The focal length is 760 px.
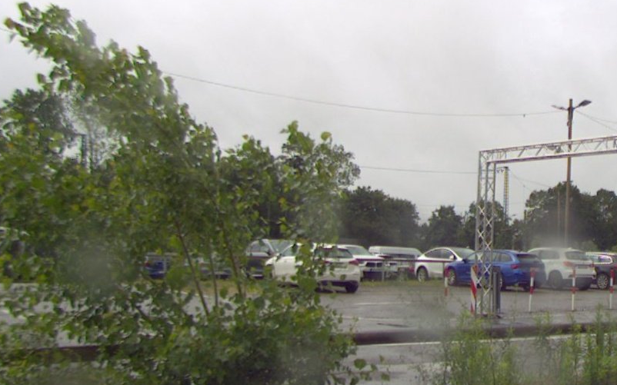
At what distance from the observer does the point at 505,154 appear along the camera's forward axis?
15619 millimetres

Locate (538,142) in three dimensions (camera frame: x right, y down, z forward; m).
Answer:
(4.63, -0.99, 15.09)

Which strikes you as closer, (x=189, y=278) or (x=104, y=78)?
(x=104, y=78)

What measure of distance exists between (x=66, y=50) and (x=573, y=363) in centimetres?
541

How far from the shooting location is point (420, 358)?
5075 millimetres

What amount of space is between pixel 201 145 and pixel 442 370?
7.02ft

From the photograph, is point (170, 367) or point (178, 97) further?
point (178, 97)

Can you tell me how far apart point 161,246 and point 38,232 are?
3.46ft

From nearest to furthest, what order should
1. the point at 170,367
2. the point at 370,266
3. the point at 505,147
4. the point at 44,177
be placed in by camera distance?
the point at 170,367 → the point at 44,177 → the point at 505,147 → the point at 370,266

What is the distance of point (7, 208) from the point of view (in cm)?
434

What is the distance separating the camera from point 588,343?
644 centimetres

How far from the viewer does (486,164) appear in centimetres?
1594

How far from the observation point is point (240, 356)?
15.0 ft

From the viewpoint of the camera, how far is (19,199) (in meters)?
4.69

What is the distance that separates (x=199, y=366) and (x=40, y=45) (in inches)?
69.2

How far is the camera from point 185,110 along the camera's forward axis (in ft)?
16.1

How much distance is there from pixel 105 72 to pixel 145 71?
23 centimetres

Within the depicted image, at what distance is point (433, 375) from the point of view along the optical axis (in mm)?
5194

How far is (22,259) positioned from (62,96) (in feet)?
3.12

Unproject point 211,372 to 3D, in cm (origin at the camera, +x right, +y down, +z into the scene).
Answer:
(-52, 95, 425)

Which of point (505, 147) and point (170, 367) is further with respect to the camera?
point (505, 147)

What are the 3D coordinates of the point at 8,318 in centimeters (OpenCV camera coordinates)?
(-167, 71, 468)

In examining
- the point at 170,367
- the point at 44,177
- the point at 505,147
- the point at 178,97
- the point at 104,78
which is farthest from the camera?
the point at 505,147
